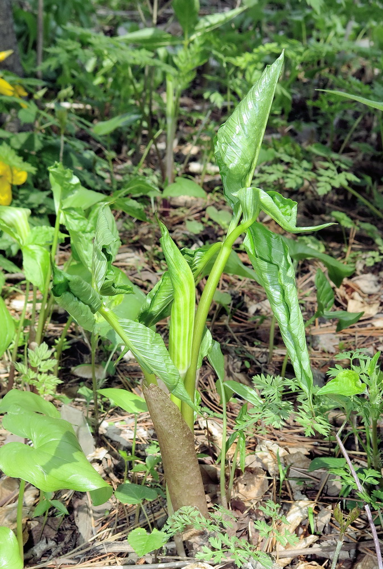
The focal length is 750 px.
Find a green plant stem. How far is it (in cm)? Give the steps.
Location: (203, 318)
Endpoints: (186, 422), (234, 229)
Size in pixels = √((234 − 186)² + (422 − 229)²) = 199 px
Real size ≈ 14.6 cm
Distance = focal length × real size ÷ size in pixels = 750 × 14.6 ÷ 199 = 55.0 cm
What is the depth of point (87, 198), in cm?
77.0
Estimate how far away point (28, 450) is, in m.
0.531
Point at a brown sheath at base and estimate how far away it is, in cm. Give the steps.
Location: (176, 452)
Endpoints: (152, 383), (205, 516)
Size in pixels = √((205 − 152)² + (516 − 383)²) = 143 px
Real size ≈ 10.7 cm
Distance = focal length × real size ÷ size in pixels = 750 × 10.7 ÷ 143 = 56.1 cm
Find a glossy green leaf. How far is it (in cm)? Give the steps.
Location: (281, 296)
Endpoints: (255, 222), (310, 396)
Size in pixels = √((310 − 255)² + (396 − 222)²) = 182 px
Real size ≈ 12.6 cm
Distance = focal length × real size ÷ size in pixels = 750 × 12.6 ÷ 182 = 51.9 cm
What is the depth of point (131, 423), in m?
0.729
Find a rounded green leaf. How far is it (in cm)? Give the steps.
Location: (125, 400)
Endpoints: (98, 389), (147, 409)
Size in pixels = √((147 − 98)² + (409 − 389)²) = 53 px
Real size ≈ 4.3 cm
Distance = focal length × real size ÷ size in pixels = 750 × 4.3 ÷ 53 = 60.8 cm
